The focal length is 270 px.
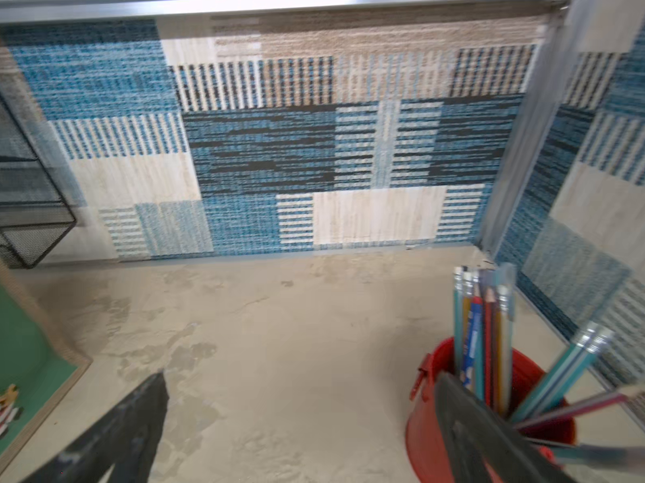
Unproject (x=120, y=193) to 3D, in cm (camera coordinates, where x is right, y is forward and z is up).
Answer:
(-37.7, 47.7, 8.4)

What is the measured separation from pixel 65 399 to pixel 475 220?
28.21 inches

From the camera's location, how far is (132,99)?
401mm

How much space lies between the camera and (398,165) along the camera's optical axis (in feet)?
1.667

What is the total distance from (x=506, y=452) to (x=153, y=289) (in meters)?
0.520

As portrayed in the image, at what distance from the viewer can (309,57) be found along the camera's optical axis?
402 mm

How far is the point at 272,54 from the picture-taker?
39.3cm

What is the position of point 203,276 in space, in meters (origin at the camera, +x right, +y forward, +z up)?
(-0.220, 0.485, -0.060)

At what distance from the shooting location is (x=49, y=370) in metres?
0.315

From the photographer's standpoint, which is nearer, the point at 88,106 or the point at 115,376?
the point at 115,376

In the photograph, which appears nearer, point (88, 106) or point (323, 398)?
point (323, 398)

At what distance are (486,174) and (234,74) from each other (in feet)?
1.535

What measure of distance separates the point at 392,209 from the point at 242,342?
1.194 ft

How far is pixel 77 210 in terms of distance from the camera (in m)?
0.481

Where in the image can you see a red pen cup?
(433, 417)

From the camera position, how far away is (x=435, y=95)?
0.449 metres

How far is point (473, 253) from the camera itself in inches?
21.11

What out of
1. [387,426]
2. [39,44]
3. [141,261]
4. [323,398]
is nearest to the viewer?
[387,426]
